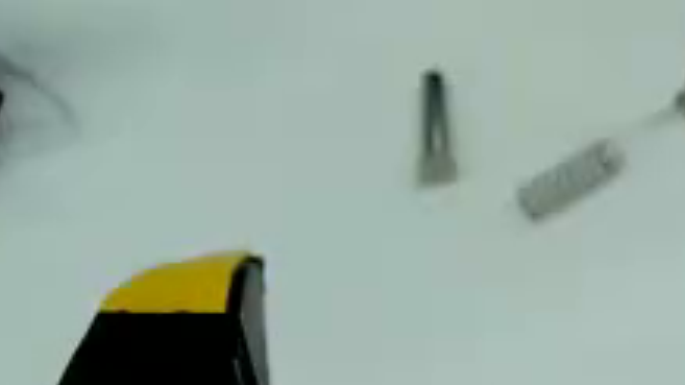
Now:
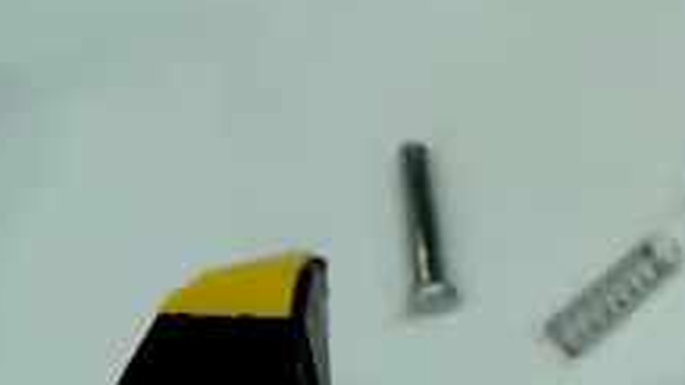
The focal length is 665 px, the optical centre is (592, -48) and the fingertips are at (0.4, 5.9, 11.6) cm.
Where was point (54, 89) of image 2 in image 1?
[157, 35]
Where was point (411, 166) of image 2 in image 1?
[430, 85]
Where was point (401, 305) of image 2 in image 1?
[414, 179]
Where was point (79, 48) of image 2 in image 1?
[177, 9]
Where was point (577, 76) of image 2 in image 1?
[562, 38]
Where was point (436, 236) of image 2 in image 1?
[445, 130]
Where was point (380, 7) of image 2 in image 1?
out of view
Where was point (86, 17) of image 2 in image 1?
out of view
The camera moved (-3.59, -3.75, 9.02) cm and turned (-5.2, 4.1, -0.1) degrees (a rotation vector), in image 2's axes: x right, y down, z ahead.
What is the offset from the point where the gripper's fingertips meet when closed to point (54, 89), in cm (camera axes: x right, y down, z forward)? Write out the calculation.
Match in image 1: (157, 35)
Lens distortion: too large to triangulate
Estimated depth: about 18.9 cm
Right of the camera: about -20.6 cm
Down from the camera: about 5.2 cm
From the fingertips = (right, down, depth) - fingertips = (-20.6, 5.2, 18.9) - (0.4, 5.9, 11.6) = (-21.0, -0.7, 7.3) cm
Between the fingers? no
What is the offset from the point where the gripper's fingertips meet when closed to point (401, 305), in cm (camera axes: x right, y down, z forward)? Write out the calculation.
Match in image 1: (414, 179)
Lens distortion: too large to triangulate
Estimated depth: about 17.8 cm
Right of the camera: about -5.9 cm
Down from the camera: about 10.8 cm
From the fingertips = (right, down, depth) - fingertips = (-5.9, 10.8, 17.8) - (0.4, 5.9, 11.6) = (-6.3, 4.9, 6.2) cm
Between the fingers? no
